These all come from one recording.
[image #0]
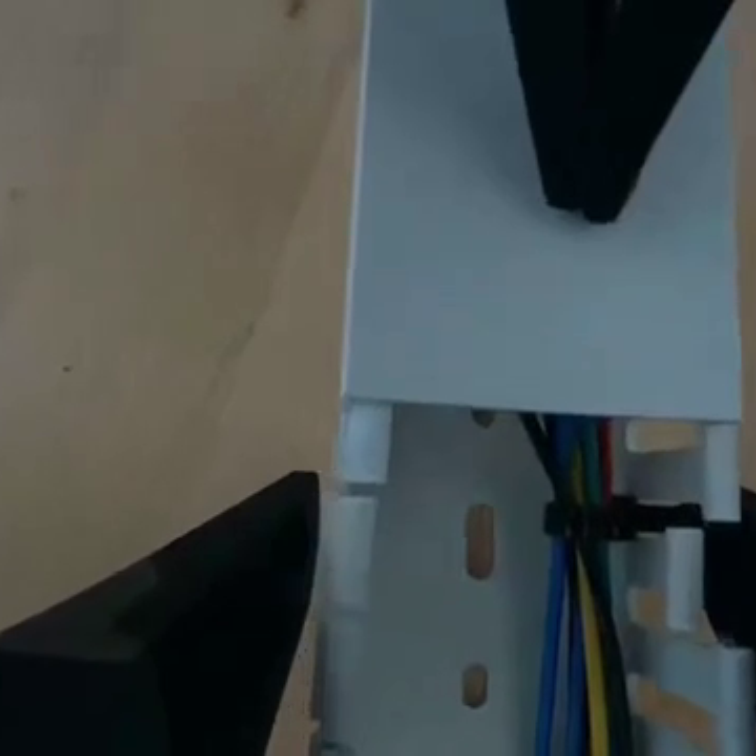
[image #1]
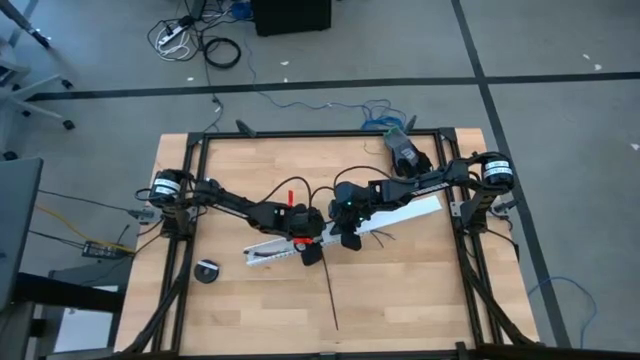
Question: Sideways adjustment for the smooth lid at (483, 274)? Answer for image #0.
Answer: 5 millimetres left.

